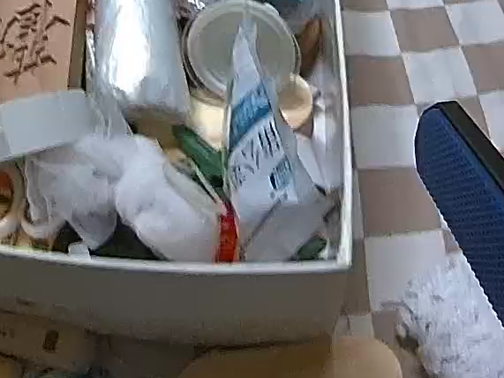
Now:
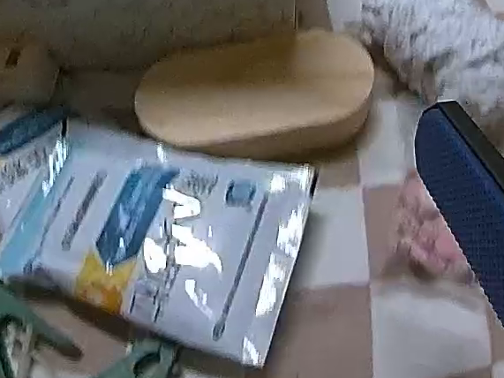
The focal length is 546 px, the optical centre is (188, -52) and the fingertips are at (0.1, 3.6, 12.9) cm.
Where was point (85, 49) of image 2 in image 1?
[123, 335]
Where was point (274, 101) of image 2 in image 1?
out of view
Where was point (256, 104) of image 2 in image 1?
out of view
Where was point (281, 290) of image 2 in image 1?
out of view
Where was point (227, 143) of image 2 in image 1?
out of view
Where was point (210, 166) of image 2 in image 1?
out of view
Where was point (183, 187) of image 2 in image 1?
out of view
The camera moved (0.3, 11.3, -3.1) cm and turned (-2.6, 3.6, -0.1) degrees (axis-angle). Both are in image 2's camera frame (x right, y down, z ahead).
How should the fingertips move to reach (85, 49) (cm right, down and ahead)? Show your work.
Same point in image 1: (123, 335)
Lens distortion: too large to triangulate
Estimated depth ≈ 22.4 cm
Right of the camera ≈ -4.4 cm
Down from the camera ≈ 4.2 cm
From the fingertips = (right, down, depth) − fingertips = (-4.4, 4.2, 22.4) − (0.1, 3.6, 12.9) = (-4.5, 0.6, 9.5) cm
Would closing now pinch that exact spot? no
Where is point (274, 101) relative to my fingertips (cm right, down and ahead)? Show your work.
Same point in image 1: out of view, so can't triangulate
Estimated depth ≈ 19.0 cm
Right of the camera ≈ 3.1 cm
Down from the camera ≈ 5.5 cm
From the fingertips = (right, down, depth) − fingertips = (3.1, 5.5, 19.0) − (0.1, 3.6, 12.9) = (3.0, 1.9, 6.1) cm
Would closing now pinch that exact spot? no
